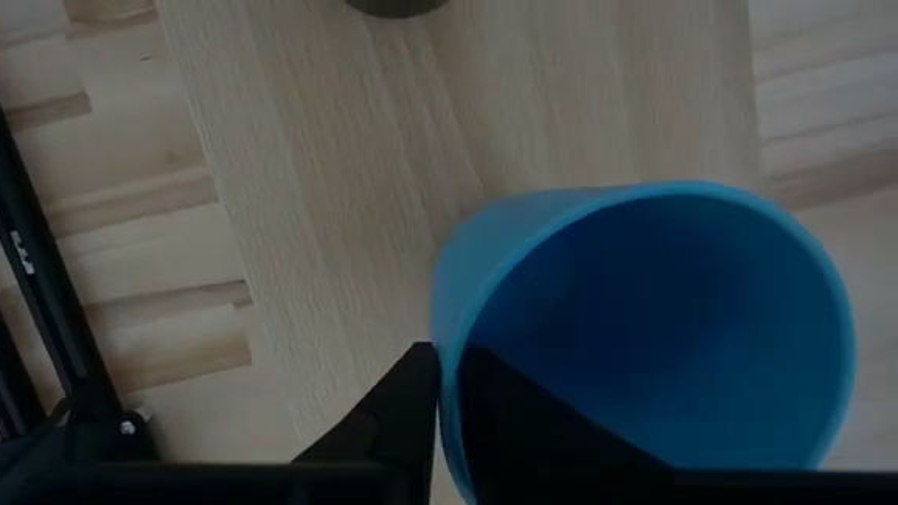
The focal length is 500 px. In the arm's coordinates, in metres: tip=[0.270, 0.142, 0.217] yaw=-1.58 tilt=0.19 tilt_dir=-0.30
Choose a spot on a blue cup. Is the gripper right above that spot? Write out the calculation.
Blue cup: at (651, 292)
Going straight down, the gripper lands at: (421, 300)
Offset right in the image ≈ 0.059 m
Offset up in the image ≈ 0.012 m
Image right, in the arm's axes = (cos(yaw), sin(yaw)) = (cos(-1.58), sin(-1.58)) = (-0.009, -1.000)
Image up, in the arm's axes = (-sin(yaw), cos(yaw)) = (1.000, -0.009)
Move = offset right × image right + offset up × image up = 0.059 × (-0.009, -1.000) + 0.012 × (1.000, -0.009) = (0.011, -0.059) m
Target = tip + move = (0.270, 0.142) + (0.011, -0.059) = (0.281, 0.083) m
Length of the move = √(0.011² + (-0.059)²) = 0.060 m
Lined up (within 0.02 m)? 0.060 ≥ 0.02, so no
